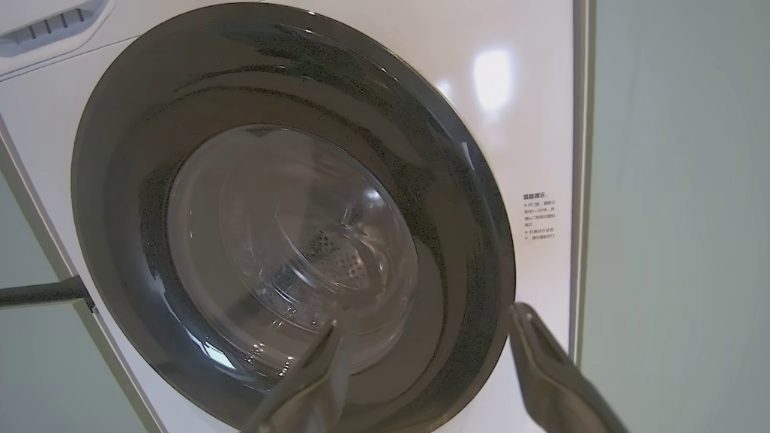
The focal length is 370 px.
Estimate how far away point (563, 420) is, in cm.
7.1
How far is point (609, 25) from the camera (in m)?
0.278
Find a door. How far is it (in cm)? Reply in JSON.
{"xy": [127, 187], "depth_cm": 36.8}
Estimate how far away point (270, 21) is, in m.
0.284
